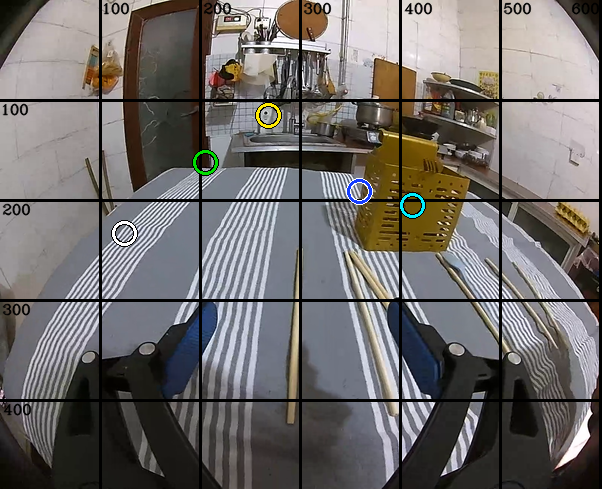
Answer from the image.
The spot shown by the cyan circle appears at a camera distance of 29.1 cm.
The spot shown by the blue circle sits 52.7 cm from the camera.
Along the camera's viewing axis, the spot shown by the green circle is 149.1 cm out.
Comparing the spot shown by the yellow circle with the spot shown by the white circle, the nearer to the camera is the spot shown by the white circle.
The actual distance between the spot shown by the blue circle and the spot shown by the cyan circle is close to 24.7 cm.
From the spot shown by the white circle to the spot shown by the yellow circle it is 134.9 cm.
